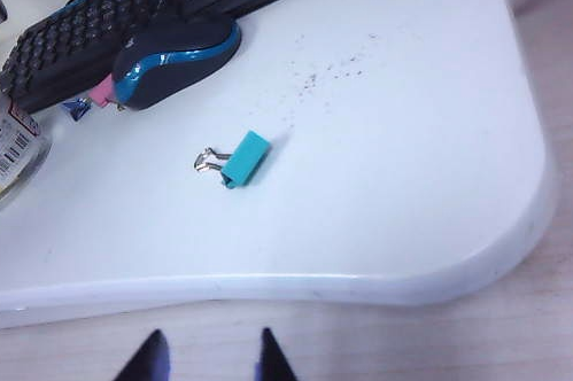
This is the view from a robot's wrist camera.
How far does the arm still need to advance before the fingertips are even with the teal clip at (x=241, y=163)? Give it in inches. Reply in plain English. In the pointing direction, the distance still to close between the jaws and the teal clip at (x=241, y=163) is 5.4 in.
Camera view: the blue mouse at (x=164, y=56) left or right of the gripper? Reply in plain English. To bring the tool in line with the blue mouse at (x=164, y=56), nudge it left.
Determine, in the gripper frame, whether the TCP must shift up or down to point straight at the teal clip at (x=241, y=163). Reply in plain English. For pointing at the teal clip at (x=241, y=163), the required vertical shift in the end effector's frame is down.
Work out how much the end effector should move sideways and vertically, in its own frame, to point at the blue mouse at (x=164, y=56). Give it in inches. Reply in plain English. In the tool frame, pointing the fingers straight at the blue mouse at (x=164, y=56) calls for a shift of 2.4 in to the left and 2.1 in down.
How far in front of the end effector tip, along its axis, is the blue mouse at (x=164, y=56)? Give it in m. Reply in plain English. In the pointing direction, the distance still to close between the jaws and the blue mouse at (x=164, y=56) is 0.250 m.
